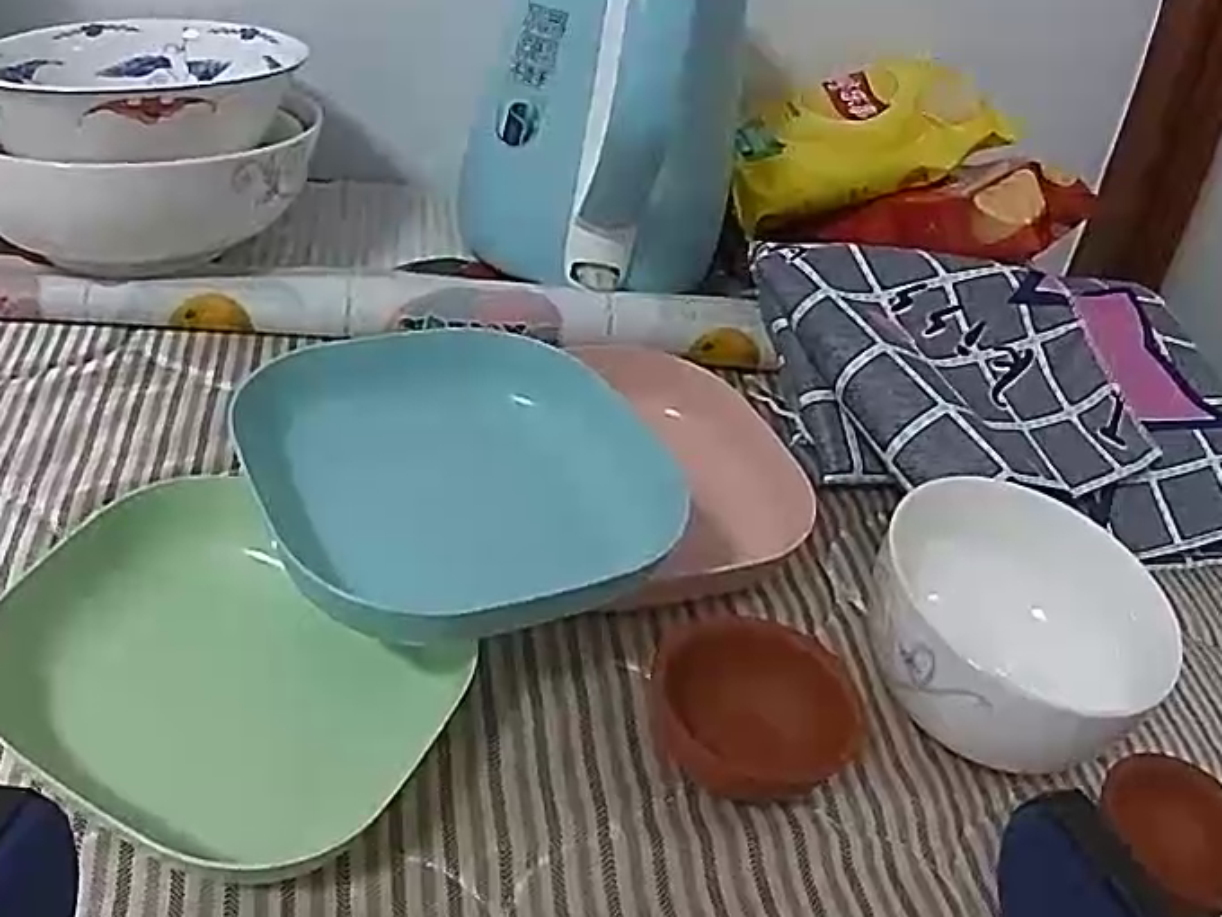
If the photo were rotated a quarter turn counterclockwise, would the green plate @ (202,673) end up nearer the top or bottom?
bottom
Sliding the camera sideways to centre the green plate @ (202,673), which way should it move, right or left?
left
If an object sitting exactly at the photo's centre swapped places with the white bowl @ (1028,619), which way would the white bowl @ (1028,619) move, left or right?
left
